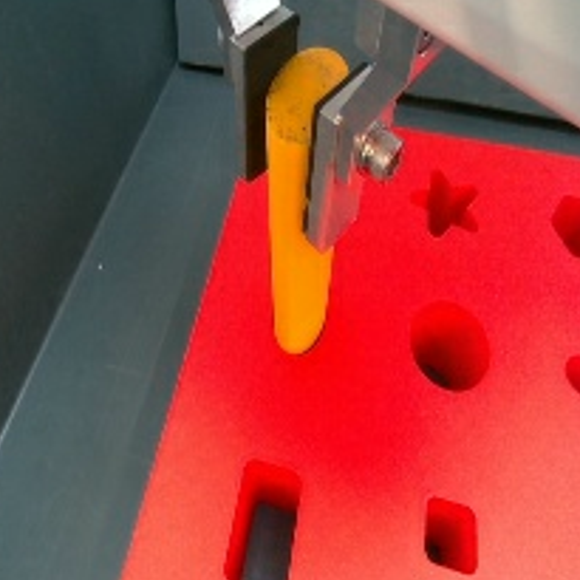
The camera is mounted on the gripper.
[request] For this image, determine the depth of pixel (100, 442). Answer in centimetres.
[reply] Approximately 23.7 centimetres.
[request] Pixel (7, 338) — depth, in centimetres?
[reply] I'd estimate 24.2 centimetres.
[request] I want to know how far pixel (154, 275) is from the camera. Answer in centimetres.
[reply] 28.4 centimetres or so.
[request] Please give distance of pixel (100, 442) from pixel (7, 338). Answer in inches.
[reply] Roughly 2.8 inches.
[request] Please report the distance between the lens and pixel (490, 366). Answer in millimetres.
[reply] Pixel (490, 366) sits about 200 millimetres away.
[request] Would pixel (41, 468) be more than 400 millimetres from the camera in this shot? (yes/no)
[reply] no
